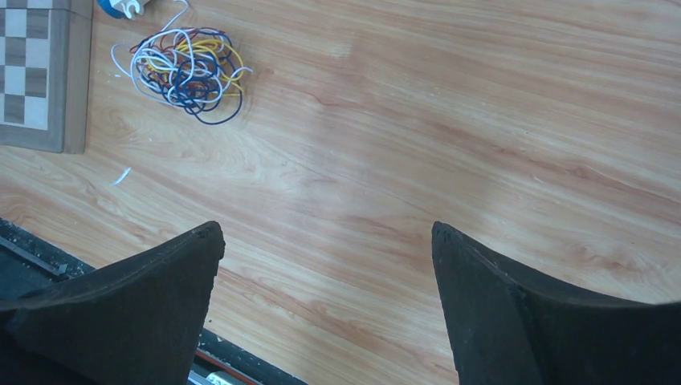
Horizontally, the chessboard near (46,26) is offset from the gripper to the left.
